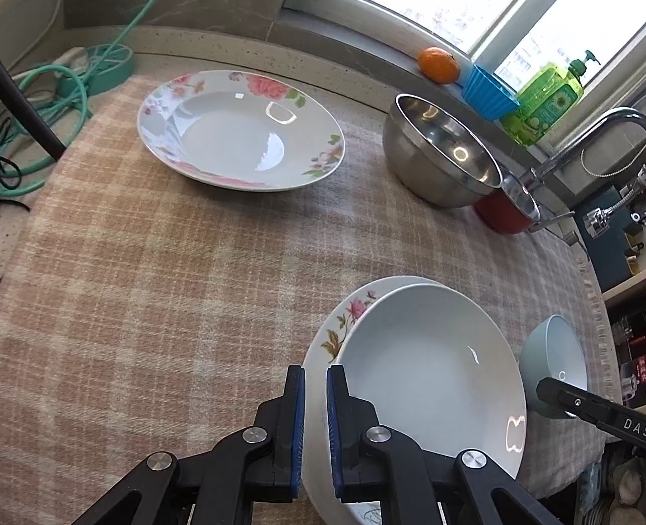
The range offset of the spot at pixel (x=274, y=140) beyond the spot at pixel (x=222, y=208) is 5.8 centimeters.
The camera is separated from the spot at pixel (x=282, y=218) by 23.7 centimeters.
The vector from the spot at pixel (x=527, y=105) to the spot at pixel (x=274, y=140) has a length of 53.4 centimeters.
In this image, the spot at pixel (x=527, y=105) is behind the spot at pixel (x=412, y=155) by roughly 19.1 centimeters.
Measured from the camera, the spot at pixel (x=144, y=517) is 4.0 centimeters away.
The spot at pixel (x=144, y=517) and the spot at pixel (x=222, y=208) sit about 20.7 centimeters from each other.
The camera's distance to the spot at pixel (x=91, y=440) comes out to 11.6 centimeters.
